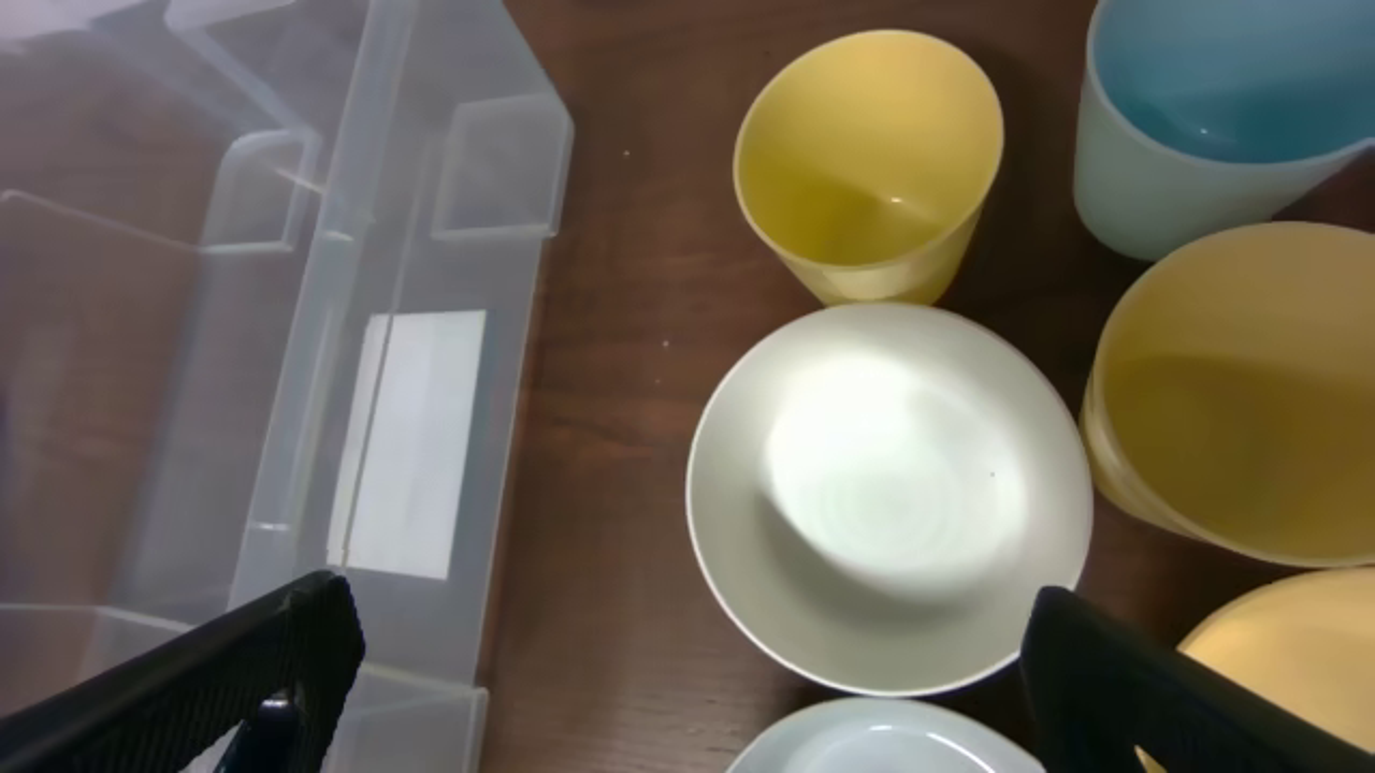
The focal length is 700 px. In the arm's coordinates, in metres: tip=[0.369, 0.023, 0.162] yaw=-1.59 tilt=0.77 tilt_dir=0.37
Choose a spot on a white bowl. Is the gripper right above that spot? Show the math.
White bowl: pixel (892, 494)
Spot straight below the gripper: (845, 602)
Gap right in the picture ≈ 0.018 m
Gap up in the picture ≈ 0.038 m
Picture right, in the arm's axes = (cos(yaw), sin(yaw)) = (cos(-1.59), sin(-1.59)) = (-0.019, -1.000)
Picture up, in the arm's axes = (-sin(yaw), cos(yaw)) = (1.000, -0.019)
Move = gap right × picture right + gap up × picture up = 0.018 × (-0.019, -1.000) + 0.038 × (1.000, -0.019) = (0.038, -0.019) m
New position = tip + move = (0.369, 0.023) + (0.038, -0.019) = (0.407, 0.004) m
Distance to move = √(0.038² + (-0.019)²) = 0.042 m
Lined up (within 0.02 m)? 0.042 ≥ 0.02, so no
